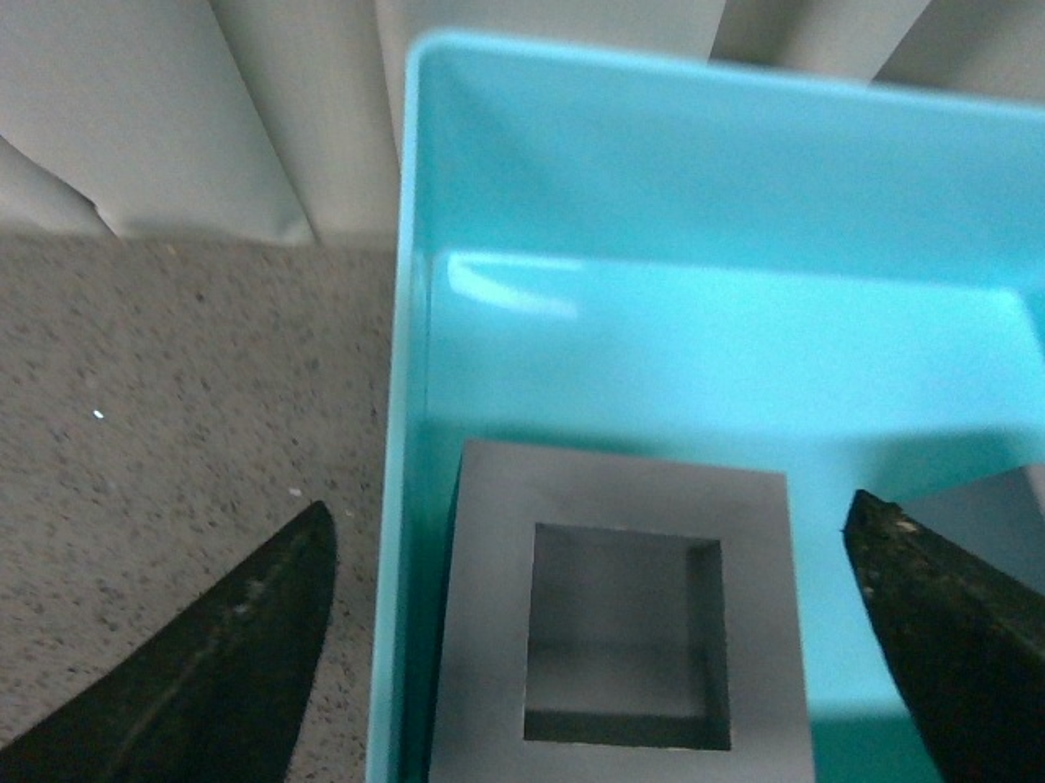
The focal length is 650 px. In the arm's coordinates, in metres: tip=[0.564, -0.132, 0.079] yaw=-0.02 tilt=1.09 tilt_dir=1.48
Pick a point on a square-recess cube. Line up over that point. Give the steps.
Square-recess cube: at (622, 645)
Going straight down, the gripper lands at: (520, 617)
Error right in the image: about 0.028 m
Error up in the image: about -0.003 m
Image right, in the arm's axes = (cos(yaw), sin(yaw)) = (cos(-0.02), sin(-0.02)) = (1.000, -0.020)
Image up, in the arm's axes = (-sin(yaw), cos(yaw)) = (0.020, 1.000)
Move = error right * image right + error up * image up = 0.028 * (1.000, -0.020) + (-0.003) * (0.020, 1.000) = (0.028, -0.004) m
New position = tip + move = (0.564, -0.132) + (0.028, -0.004) = (0.592, -0.136) m
Length of the move = sqrt(0.028^2 + (-0.004)^2) = 0.028 m
Already lined up (within 0.02 m)? 0.028 >= 0.02, so no
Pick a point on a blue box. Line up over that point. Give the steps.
Blue box: at (670, 260)
Going straight down, the gripper lands at: (520, 617)
Error right in the image: about 0.075 m
Error up in the image: about 0.173 m
Image right, in the arm's axes = (cos(yaw), sin(yaw)) = (cos(-0.02), sin(-0.02)) = (1.000, -0.020)
Image up, in the arm's axes = (-sin(yaw), cos(yaw)) = (0.020, 1.000)
Move = error right * image right + error up * image up = 0.075 * (1.000, -0.020) + 0.173 * (0.020, 1.000) = (0.078, 0.171) m
New position = tip + move = (0.564, -0.132) + (0.078, 0.171) = (0.642, 0.039) m
Length of the move = sqrt(0.078^2 + 0.171^2) = 0.188 m
Already lined up (within 0.02 m)? 0.188 >= 0.02, so no
